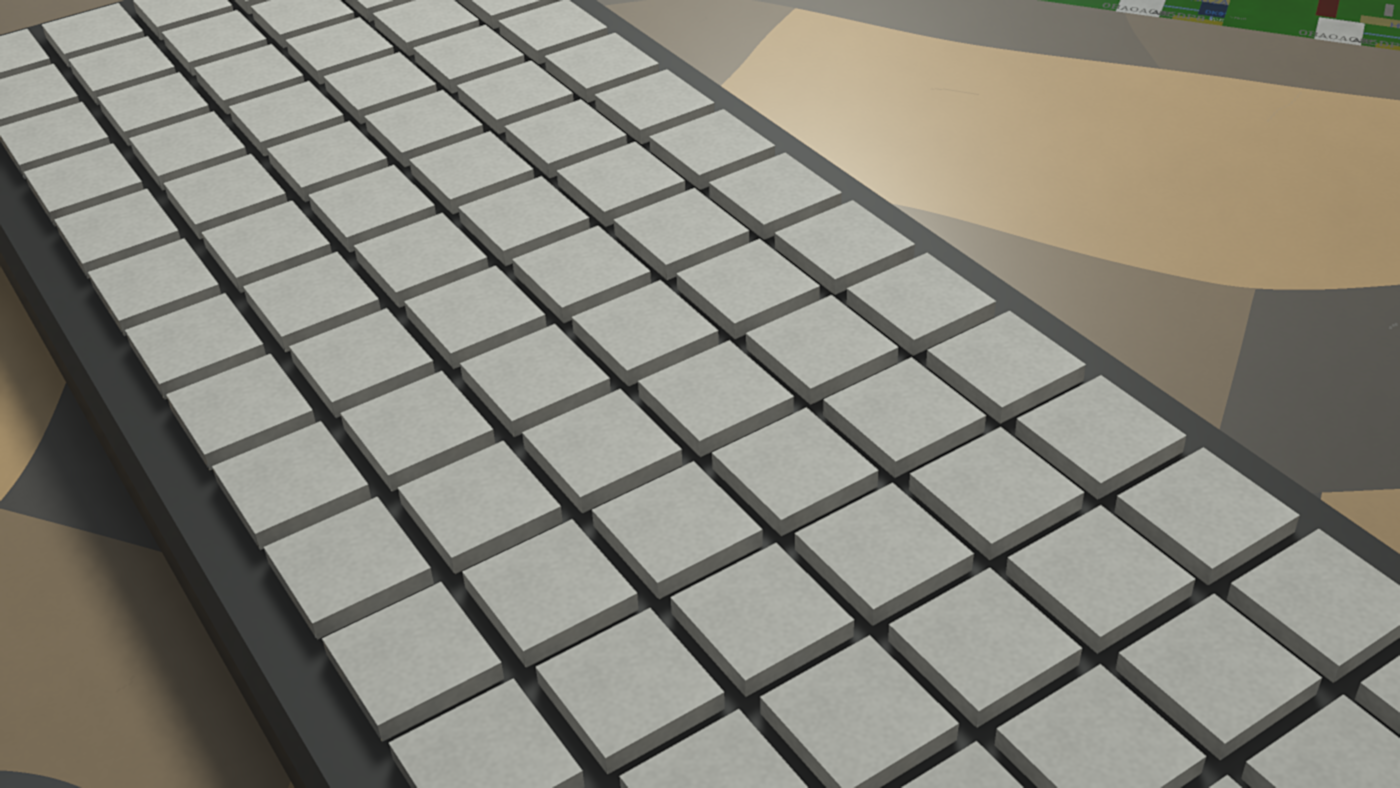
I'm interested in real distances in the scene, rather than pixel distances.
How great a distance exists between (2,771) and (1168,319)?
0.613ft

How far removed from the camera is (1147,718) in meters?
0.17

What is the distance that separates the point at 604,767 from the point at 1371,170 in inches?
7.77

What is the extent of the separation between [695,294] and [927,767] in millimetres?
92

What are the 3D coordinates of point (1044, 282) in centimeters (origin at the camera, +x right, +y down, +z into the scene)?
(5.9, -1.9, 26.7)

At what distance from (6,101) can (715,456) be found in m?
0.17

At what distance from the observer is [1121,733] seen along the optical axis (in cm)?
17.3

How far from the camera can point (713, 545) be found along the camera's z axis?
197 mm

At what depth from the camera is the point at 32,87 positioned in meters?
0.30

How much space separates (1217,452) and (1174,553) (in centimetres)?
2.2

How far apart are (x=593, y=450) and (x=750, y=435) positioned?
22 millimetres

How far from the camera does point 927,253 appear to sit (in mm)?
245

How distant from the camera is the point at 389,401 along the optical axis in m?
0.22

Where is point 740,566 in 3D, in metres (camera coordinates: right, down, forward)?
(0.005, 0.022, 0.194)

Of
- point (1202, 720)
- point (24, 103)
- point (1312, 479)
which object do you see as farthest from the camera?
point (24, 103)

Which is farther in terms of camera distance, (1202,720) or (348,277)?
(348,277)

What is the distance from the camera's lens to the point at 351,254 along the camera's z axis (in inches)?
10.08

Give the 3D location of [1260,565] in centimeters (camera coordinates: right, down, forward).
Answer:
(6.9, 2.1, 19.1)

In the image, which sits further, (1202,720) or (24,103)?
(24,103)

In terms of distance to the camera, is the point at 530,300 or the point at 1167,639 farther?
the point at 530,300

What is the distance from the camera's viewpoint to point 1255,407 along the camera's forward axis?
0.786 ft

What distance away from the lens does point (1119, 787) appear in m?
0.17

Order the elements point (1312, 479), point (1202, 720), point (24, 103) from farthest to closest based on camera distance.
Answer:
point (24, 103) > point (1312, 479) > point (1202, 720)
